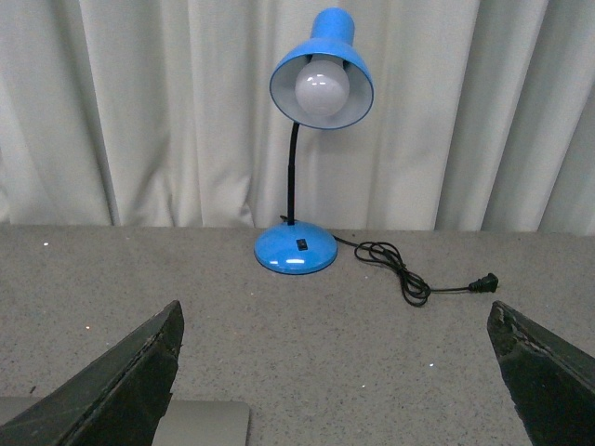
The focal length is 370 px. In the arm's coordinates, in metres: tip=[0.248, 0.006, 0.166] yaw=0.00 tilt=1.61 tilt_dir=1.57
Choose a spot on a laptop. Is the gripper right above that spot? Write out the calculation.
Laptop: pixel (210, 424)
Spot straight below the gripper: below the image
Error right in the image: about -0.097 m
Error up in the image: about 0.145 m
Image right, in the arm's axes = (cos(yaw), sin(yaw)) = (cos(0.00), sin(0.00)) = (1.000, 0.000)
Image up, in the arm's axes = (-sin(yaw), cos(yaw)) = (0.000, 1.000)
Move = error right * image right + error up * image up = -0.097 * (1.000, 0.000) + 0.145 * (0.000, 1.000) = (-0.097, 0.145) m
New position = tip + move = (0.248, 0.006) + (-0.097, 0.145) = (0.151, 0.151) m
Length of the move = sqrt((-0.097)^2 + 0.145^2) = 0.174 m
Lined up (within 0.02 m)? 0.174 >= 0.02, so no
